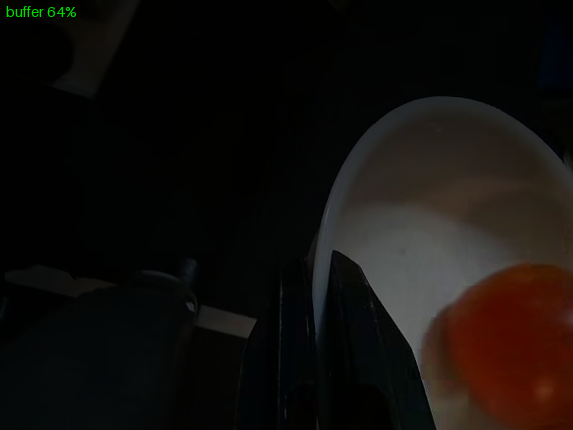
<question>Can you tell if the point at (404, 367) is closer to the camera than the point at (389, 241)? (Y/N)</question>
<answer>Y</answer>
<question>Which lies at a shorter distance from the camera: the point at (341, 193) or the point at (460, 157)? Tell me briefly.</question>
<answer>the point at (341, 193)</answer>
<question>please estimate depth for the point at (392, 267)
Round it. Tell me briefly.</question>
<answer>The camera is 14 cm from the point at (392, 267).</answer>
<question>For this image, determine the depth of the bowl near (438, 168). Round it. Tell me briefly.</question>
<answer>Estimated at 14 cm.</answer>
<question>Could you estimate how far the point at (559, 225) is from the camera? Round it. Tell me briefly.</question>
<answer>The camera is 14 cm from the point at (559, 225).</answer>
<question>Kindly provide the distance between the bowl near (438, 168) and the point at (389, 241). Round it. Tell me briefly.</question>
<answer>Around 3 cm.</answer>
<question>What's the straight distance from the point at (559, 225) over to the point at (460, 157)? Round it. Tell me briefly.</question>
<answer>Looks like 4 cm.</answer>
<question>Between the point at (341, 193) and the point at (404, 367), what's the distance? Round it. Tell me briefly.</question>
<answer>Looks like 4 cm.</answer>
